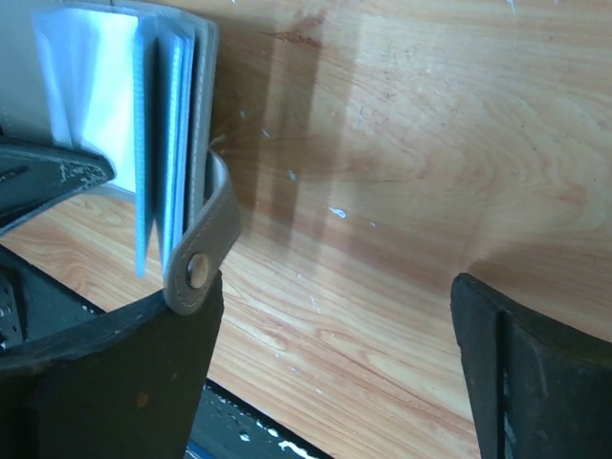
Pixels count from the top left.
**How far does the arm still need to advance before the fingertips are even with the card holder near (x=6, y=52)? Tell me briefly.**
Close to 0.091 m.

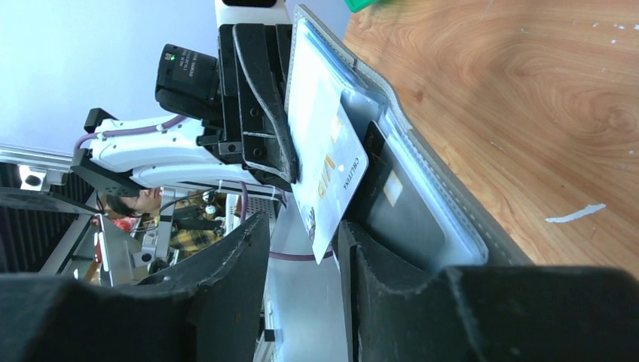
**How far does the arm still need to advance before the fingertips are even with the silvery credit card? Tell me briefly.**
Close to 0.019 m.

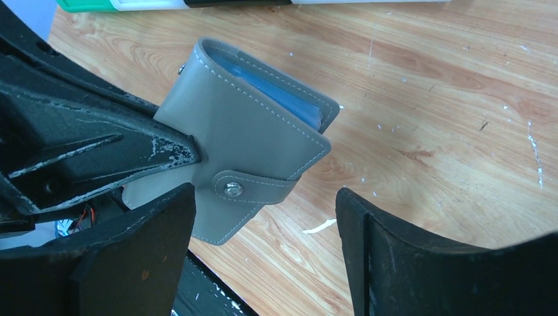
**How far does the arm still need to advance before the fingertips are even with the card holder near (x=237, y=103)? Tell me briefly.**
Close to 0.013 m.

